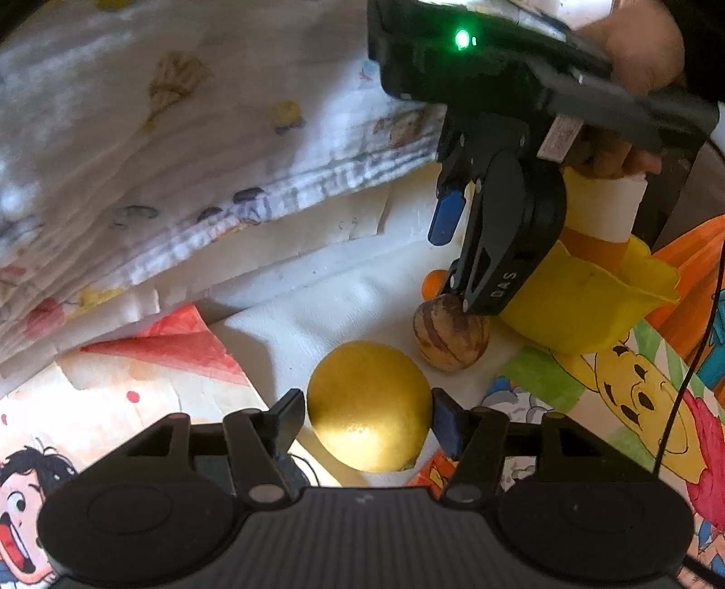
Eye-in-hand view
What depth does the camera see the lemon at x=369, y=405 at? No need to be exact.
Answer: Approximately 0.12m.
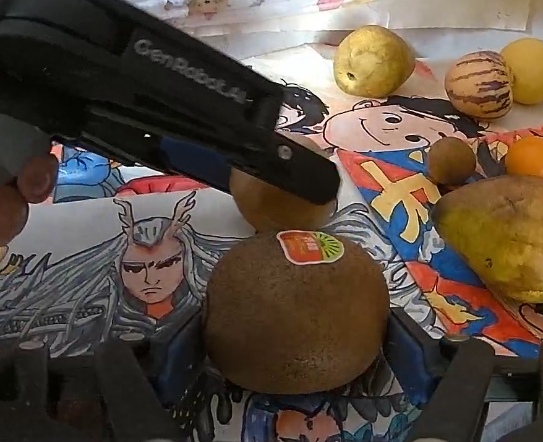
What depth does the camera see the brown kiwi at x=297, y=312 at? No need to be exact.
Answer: Approximately 0.12m.
